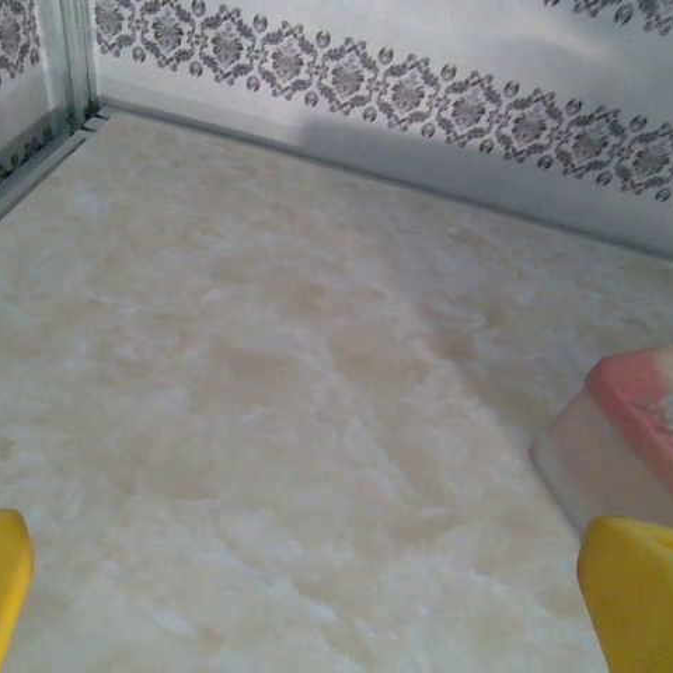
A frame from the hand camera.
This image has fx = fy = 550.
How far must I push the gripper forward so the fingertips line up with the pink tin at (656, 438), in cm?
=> 14.6 centimeters
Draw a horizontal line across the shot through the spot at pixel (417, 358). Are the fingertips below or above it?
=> Below
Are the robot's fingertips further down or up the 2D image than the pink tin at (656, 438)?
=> Down
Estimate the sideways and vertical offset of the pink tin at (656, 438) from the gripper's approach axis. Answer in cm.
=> Right by 16.8 centimeters, then down by 8.4 centimeters
